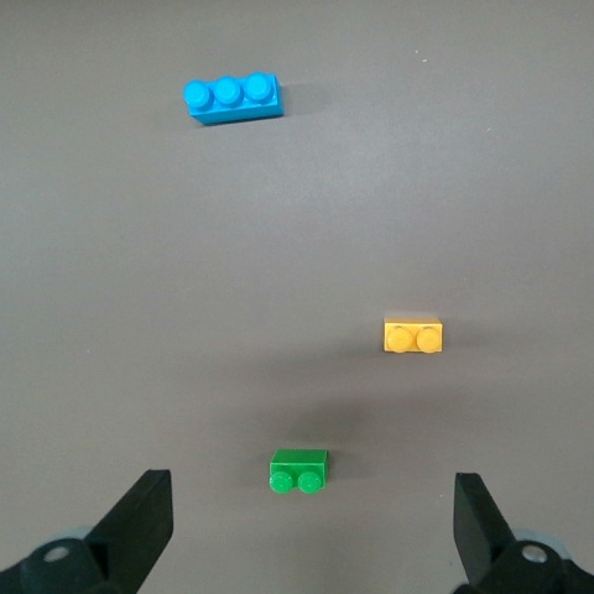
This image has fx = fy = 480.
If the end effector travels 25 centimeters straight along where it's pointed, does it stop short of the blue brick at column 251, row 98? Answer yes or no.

yes

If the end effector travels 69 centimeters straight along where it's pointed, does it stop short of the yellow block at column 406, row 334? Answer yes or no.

no

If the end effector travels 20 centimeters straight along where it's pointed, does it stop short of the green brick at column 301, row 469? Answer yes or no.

yes

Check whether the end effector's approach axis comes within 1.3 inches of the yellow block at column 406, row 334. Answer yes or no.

no

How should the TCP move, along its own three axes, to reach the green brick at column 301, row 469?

left 4.0 centimeters, then down 16.1 centimeters, then forward 36.7 centimeters

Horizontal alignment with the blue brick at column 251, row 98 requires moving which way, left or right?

left

